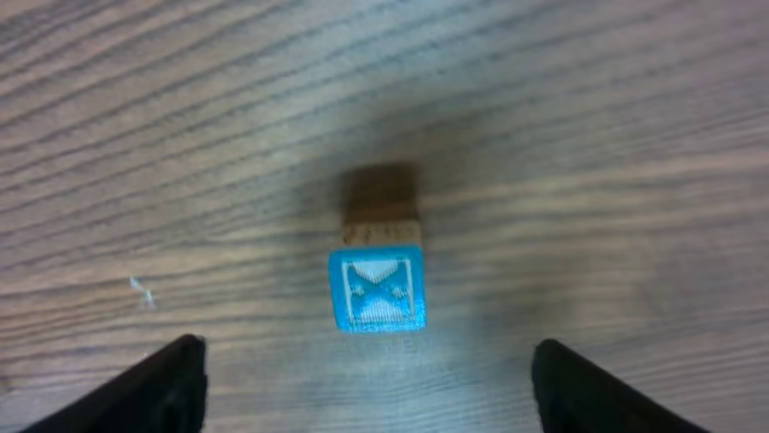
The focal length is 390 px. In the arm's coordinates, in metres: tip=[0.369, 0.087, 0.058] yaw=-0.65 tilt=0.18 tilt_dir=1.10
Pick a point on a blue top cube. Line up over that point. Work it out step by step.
Blue top cube: pixel (375, 272)
Where the gripper would land: (384, 294)
Error right in the image ≈ -0.003 m
Error up in the image ≈ 0.008 m
Image right, in the arm's axes = (cos(yaw), sin(yaw)) = (cos(-0.65), sin(-0.65)) = (0.796, -0.605)
Image up, in the arm's axes = (-sin(yaw), cos(yaw)) = (0.605, 0.796)
Move = error right · image right + error up · image up = -0.003 · (0.796, -0.605) + 0.008 · (0.605, 0.796) = (0.002, 0.008) m
Goal = tip + move = (0.369, 0.087) + (0.002, 0.008) = (0.371, 0.095) m
Length of the move = √(0.002² + 0.008²) = 0.008 m
Lined up before moving (within 0.02 m)? 0.008 < 0.02, so yes
